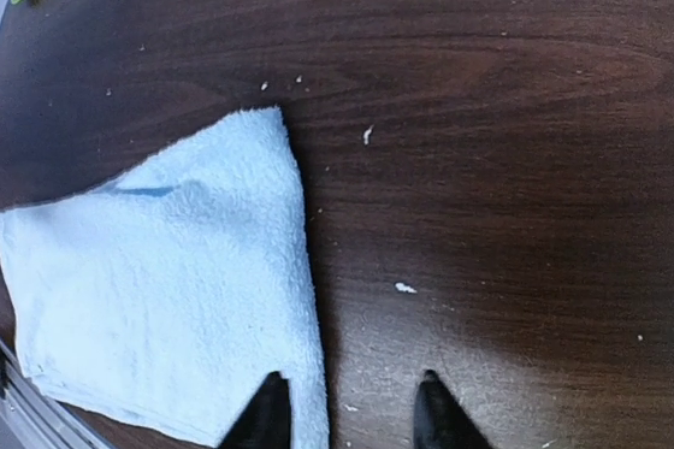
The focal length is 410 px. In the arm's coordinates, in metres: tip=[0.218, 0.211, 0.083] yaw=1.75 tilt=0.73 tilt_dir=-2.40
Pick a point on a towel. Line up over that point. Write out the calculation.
Towel: at (161, 284)
Where the gripper would land: (429, 331)
Offset right in the picture: about -0.145 m
Offset up in the picture: about 0.014 m
Picture right, in the arm's axes = (cos(yaw), sin(yaw)) = (cos(1.75), sin(1.75)) = (-0.178, 0.984)
Picture up, in the arm's axes = (-sin(yaw), cos(yaw)) = (-0.984, -0.178)
Move = offset right * picture right + offset up * picture up = -0.145 * (-0.178, 0.984) + 0.014 * (-0.984, -0.178) = (0.012, -0.145) m
Target = tip + move = (0.218, 0.211) + (0.012, -0.145) = (0.230, 0.066) m
Distance to move = sqrt(0.012^2 + (-0.145)^2) = 0.145 m
Lined up already (within 0.02 m)? 0.145 >= 0.02, so no
